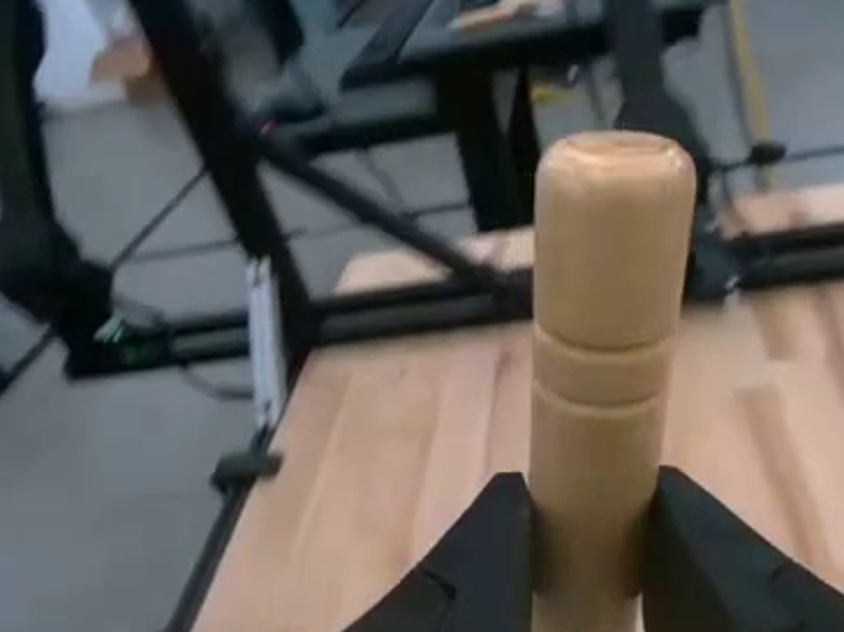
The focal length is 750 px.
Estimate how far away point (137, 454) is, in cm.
217.3
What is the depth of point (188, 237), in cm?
333.7
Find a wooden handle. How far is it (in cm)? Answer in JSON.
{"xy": [616, 177], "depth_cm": 7.3}
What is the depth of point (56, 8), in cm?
515.4
